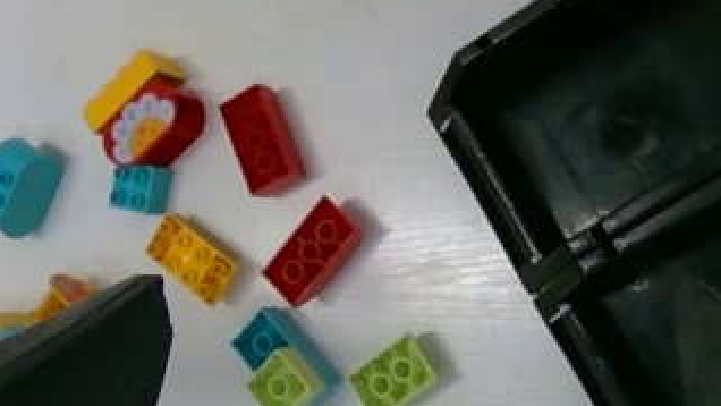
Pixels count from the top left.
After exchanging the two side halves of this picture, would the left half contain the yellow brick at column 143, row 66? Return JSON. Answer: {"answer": "no"}
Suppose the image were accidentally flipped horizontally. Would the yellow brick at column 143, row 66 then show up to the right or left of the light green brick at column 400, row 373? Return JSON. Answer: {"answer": "right"}
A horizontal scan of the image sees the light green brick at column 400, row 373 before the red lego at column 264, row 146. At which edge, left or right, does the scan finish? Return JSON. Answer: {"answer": "left"}
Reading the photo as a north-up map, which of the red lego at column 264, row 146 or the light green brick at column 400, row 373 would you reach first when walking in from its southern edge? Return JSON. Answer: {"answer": "the light green brick"}
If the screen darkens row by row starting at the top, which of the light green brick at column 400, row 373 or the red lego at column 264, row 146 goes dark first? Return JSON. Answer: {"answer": "the red lego"}
